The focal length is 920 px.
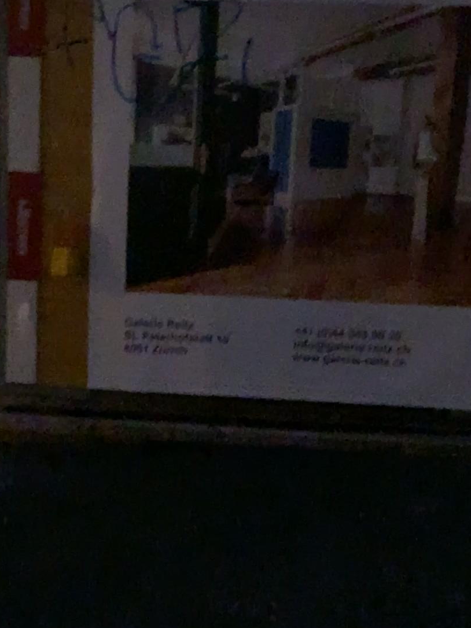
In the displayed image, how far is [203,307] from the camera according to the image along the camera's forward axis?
4.18 meters

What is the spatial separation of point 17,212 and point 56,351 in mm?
663

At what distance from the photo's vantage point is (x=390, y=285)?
4161mm

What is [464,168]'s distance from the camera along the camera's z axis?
13.4 ft

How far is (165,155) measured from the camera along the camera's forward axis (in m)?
4.07

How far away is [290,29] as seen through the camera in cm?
399

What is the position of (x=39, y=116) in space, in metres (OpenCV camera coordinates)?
(-0.87, -0.88, 4.02)

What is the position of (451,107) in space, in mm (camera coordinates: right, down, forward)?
(935, -897, 4047)

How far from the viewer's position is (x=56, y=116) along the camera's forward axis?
4.05 meters

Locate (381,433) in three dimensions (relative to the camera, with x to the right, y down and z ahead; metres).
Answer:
(0.67, 0.54, 4.25)

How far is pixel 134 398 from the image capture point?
4.24m

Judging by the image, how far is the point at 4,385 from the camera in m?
4.29

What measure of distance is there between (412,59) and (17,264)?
1977mm

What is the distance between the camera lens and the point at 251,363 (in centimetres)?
425
